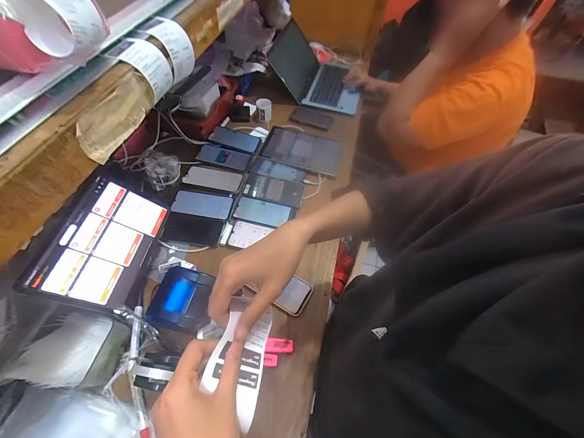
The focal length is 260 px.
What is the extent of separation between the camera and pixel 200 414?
0.198 m

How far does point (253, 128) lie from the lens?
2.903 ft

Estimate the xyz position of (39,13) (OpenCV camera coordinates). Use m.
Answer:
(-0.251, -0.204, 0.258)

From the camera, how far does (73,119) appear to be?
0.286 metres

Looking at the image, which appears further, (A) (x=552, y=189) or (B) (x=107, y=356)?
(B) (x=107, y=356)

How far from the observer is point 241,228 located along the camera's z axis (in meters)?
0.668

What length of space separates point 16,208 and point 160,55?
0.899 feet

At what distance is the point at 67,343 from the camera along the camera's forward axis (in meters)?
0.458

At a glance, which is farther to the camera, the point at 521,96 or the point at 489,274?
the point at 521,96

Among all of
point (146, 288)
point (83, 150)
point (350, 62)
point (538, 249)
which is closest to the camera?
point (538, 249)

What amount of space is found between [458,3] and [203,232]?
84.4 cm

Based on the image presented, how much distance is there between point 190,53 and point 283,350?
569 millimetres

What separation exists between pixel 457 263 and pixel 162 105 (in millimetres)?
812

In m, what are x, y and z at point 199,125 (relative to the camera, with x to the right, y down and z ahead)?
(-0.276, -0.278, 0.771)

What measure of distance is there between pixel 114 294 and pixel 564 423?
1.974ft

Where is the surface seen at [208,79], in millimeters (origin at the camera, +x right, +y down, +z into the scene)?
(-259, -430, 802)

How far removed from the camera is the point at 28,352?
0.429 metres

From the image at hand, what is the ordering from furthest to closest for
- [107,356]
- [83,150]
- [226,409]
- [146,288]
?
1. [146,288]
2. [107,356]
3. [83,150]
4. [226,409]

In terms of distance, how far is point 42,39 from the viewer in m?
0.258

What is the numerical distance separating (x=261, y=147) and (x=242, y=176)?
0.132 meters

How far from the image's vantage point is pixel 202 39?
1.602 ft

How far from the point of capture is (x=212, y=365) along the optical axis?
0.811ft

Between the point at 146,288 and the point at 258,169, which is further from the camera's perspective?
the point at 258,169
